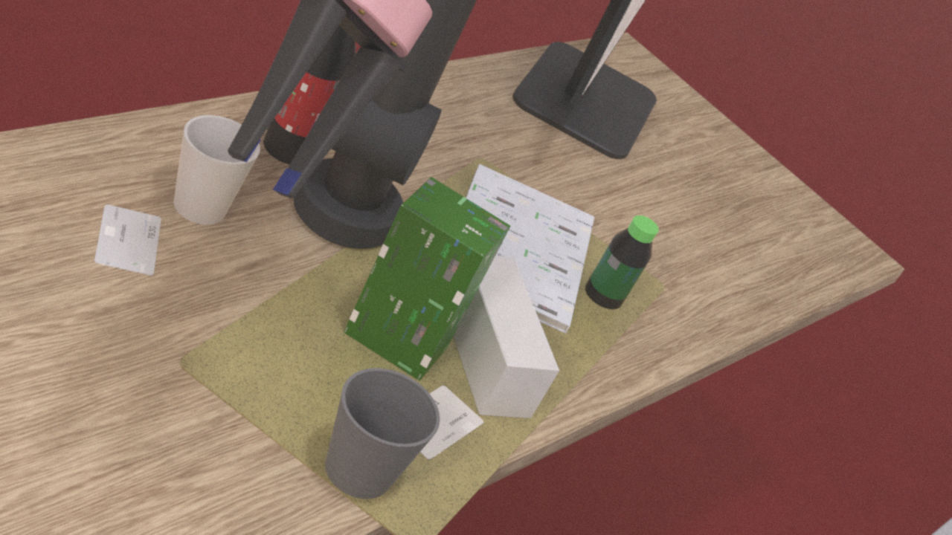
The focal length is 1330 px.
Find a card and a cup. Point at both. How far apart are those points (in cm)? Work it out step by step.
Card: pixel (128, 240), depth ~ 124.7 cm
Cup: pixel (206, 174), depth ~ 125.8 cm
Gap in the image plane ~ 9.5 cm
Depth gap = 125.8 - 124.7 = 1.1 cm
Distance = sqrt(gap in the image plane**2 + depth gap**2) = sqrt(9.5**2 + 1.1**2) = 9.6 cm
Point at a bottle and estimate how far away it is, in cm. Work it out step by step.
Location: (622, 264)
Opposite edges: (598, 304), (649, 218)
Size in the image = sqrt((649 - 598)**2 + (304 - 218)**2) = 100 px
Physical size ~ 11.1 cm
Distance from the camera = focal length * physical size / size in the image = 1330 * 11.1 / 100 = 147.6 cm
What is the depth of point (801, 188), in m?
1.852
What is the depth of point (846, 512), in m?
2.483
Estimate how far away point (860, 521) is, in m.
2.477
